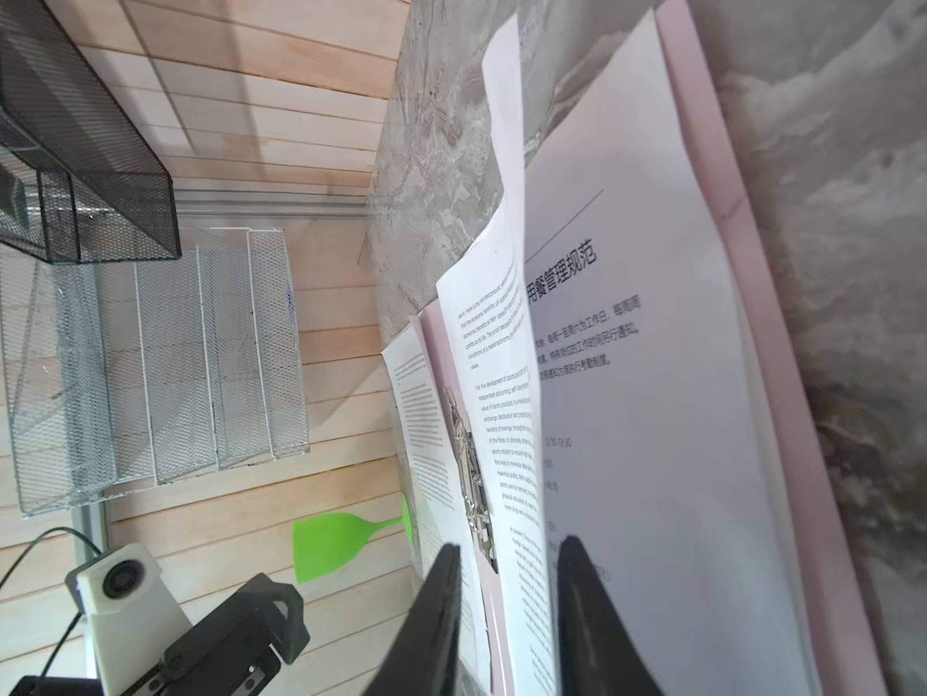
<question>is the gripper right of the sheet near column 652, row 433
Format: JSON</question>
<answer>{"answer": false}</answer>
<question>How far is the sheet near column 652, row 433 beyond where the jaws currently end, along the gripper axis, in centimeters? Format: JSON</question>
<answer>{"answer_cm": 3.6}</answer>
